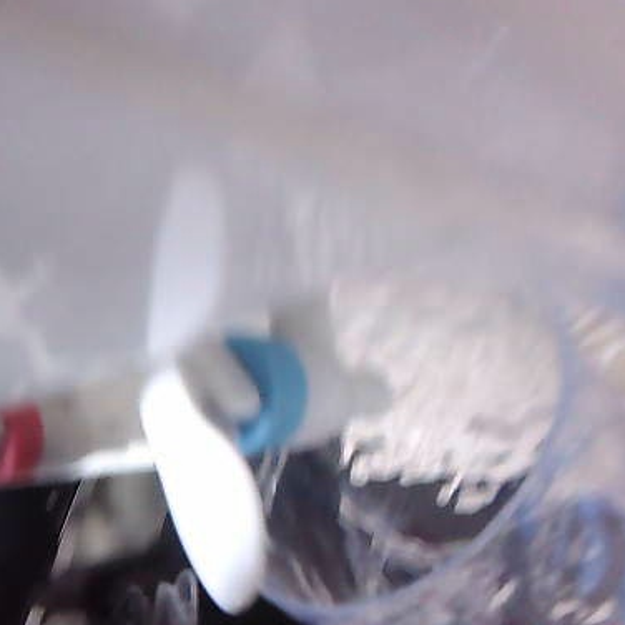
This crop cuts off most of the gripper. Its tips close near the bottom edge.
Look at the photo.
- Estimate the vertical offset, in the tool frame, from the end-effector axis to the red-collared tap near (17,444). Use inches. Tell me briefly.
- Move 2.6 inches down.
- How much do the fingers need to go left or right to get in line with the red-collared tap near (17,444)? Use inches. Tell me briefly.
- My estimate is 2.0 inches left.
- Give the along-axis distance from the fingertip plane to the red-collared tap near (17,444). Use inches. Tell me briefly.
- That'd be 4.0 inches.
